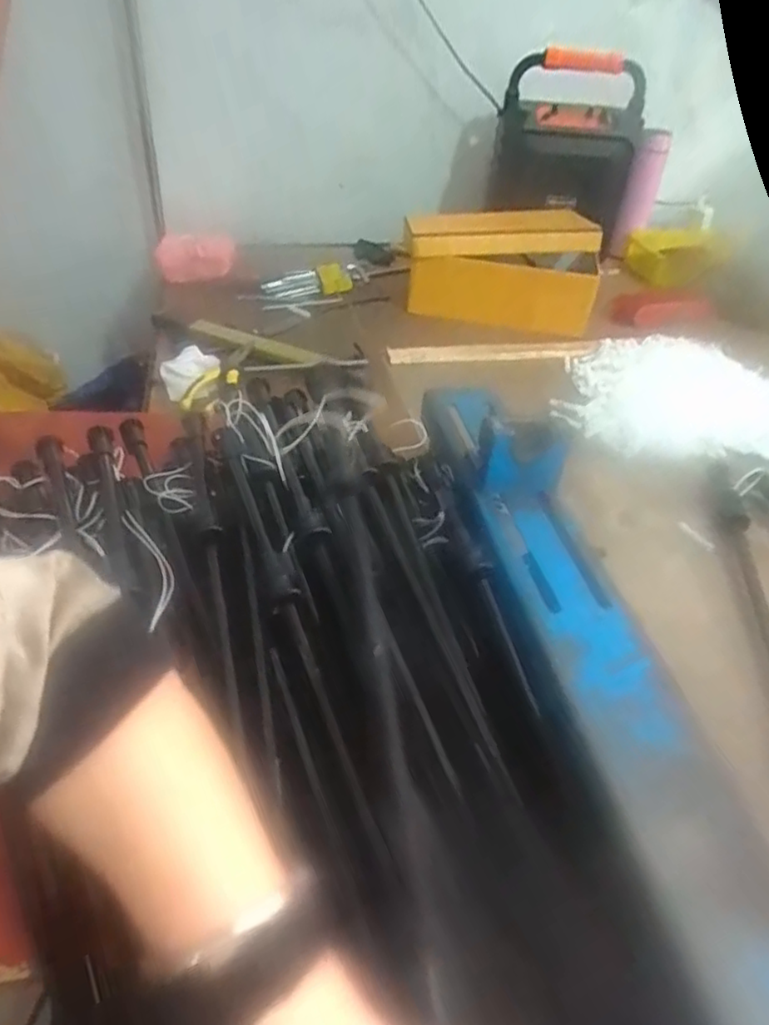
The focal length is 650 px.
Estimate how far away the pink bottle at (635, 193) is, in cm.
119.2
